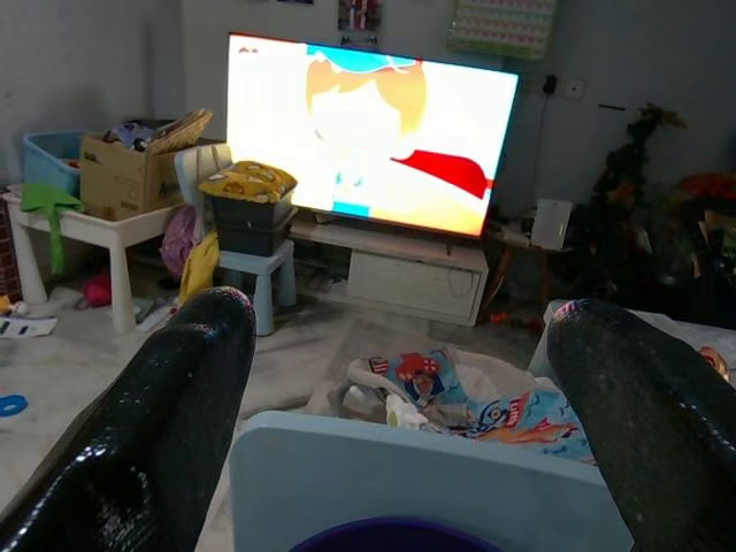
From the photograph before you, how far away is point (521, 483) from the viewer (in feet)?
1.343

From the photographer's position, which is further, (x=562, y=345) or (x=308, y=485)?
(x=308, y=485)

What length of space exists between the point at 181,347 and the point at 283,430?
36.9 cm

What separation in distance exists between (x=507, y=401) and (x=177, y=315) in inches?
45.61

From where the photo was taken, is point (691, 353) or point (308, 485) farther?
point (308, 485)

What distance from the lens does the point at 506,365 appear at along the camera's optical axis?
3.960 ft

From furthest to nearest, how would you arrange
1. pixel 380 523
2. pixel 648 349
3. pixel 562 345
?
pixel 380 523 > pixel 562 345 > pixel 648 349

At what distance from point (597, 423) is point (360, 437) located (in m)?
0.350

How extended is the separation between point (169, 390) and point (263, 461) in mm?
395

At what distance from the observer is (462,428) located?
1133mm

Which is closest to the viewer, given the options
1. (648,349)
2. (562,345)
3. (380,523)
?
(648,349)

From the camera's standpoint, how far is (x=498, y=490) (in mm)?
412

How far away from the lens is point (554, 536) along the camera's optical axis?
41.6cm

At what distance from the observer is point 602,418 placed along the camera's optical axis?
83mm

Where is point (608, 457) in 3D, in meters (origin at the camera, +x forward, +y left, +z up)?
(0.085, -0.044, -0.034)

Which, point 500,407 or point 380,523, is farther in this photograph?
point 500,407

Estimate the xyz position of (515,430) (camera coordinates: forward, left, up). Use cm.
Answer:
(103.9, -32.4, -35.5)

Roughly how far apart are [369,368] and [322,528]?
84.7 cm

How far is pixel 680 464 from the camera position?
0.063 metres

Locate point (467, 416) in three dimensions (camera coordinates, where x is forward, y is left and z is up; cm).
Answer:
(118.0, -24.5, -36.8)

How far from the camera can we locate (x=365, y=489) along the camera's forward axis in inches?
16.51

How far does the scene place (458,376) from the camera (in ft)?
4.324

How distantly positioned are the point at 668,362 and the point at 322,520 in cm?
42.2
